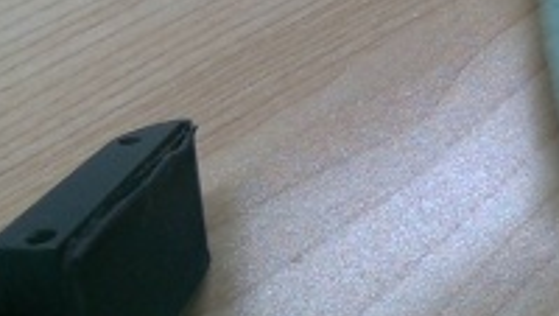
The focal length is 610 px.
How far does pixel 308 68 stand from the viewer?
0.391ft

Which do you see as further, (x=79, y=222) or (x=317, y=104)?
(x=317, y=104)

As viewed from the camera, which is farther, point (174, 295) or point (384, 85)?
point (384, 85)

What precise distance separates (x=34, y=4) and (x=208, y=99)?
44mm

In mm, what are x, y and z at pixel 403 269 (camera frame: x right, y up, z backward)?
(21, -19, -99)

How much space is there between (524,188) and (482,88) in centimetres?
2.2

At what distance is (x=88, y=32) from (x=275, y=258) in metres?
0.062

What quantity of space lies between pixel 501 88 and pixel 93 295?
3.15 inches

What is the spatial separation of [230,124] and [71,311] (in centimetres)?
5.7

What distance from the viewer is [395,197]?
0.344ft

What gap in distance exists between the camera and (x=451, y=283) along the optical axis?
3.80 inches

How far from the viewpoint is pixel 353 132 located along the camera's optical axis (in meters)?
0.112

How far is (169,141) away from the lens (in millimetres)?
85

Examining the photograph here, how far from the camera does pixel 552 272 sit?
0.094m

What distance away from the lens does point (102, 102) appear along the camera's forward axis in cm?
12.3

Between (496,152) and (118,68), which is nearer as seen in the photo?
(496,152)

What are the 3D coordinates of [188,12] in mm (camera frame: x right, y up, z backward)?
(-18, 29, -130)

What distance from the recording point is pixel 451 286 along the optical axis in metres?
0.096

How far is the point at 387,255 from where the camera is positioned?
0.100 m

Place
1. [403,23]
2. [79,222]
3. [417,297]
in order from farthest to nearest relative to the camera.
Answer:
[403,23] > [417,297] > [79,222]

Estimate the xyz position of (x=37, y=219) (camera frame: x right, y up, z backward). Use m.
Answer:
(-0.024, -0.006, -0.069)

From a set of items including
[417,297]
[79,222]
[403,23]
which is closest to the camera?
[79,222]
